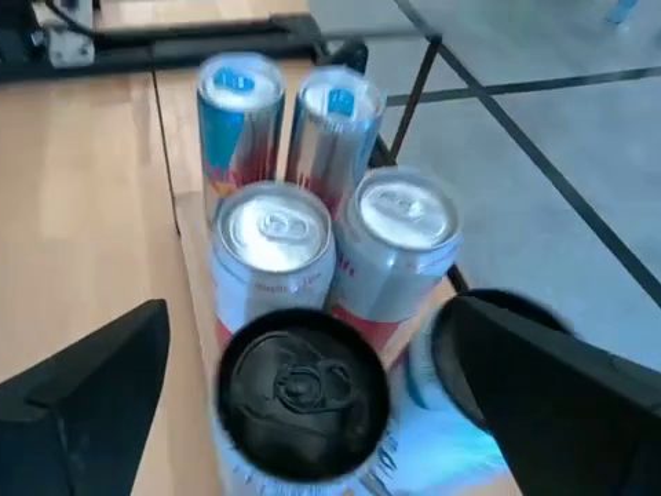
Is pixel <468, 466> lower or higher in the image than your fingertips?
lower
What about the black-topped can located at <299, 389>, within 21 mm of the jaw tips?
no
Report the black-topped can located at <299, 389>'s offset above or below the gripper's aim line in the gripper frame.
down 31 mm
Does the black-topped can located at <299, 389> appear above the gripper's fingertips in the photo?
no
